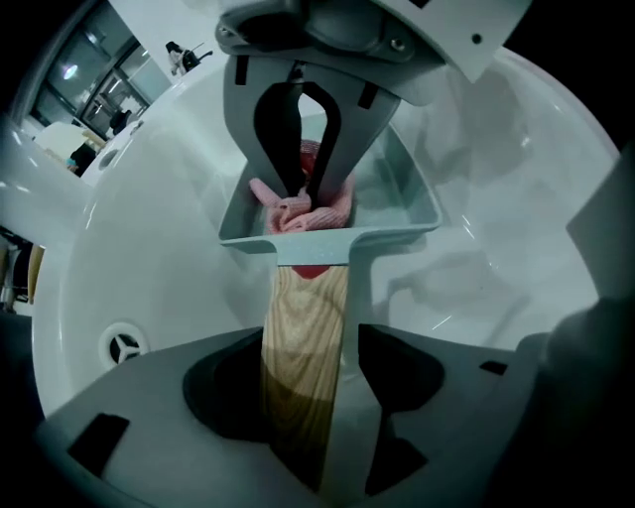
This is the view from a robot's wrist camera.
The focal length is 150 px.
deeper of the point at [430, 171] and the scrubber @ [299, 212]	the point at [430, 171]
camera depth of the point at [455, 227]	12.9 centimeters
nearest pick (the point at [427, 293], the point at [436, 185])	the point at [427, 293]
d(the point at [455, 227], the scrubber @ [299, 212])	16.7 centimeters
